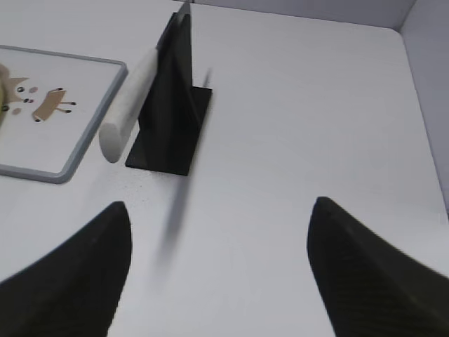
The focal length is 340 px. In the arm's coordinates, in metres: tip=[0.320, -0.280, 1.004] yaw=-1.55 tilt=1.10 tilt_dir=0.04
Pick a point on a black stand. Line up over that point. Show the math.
Black stand: pixel (173, 111)
Going straight down, the gripper lands: below the picture
Gap right in the picture ≈ -0.060 m
Gap up in the picture ≈ 0.242 m
Picture right, in the arm's axes = (cos(yaw), sin(yaw)) = (cos(-1.55), sin(-1.55)) = (0.021, -1.000)
Picture up, in the arm's axes = (-sin(yaw), cos(yaw)) = (1.000, 0.021)
Move = gap right × picture right + gap up × picture up = -0.060 × (0.021, -1.000) + 0.242 × (1.000, 0.021) = (0.241, 0.065) m
Target = tip + move = (0.320, -0.280) + (0.241, 0.065) = (0.561, -0.215) m
Length of the move = √(0.241² + 0.065²) = 0.250 m
Lined up to begin with (within 0.02 m)? 0.250 ≥ 0.02, so no
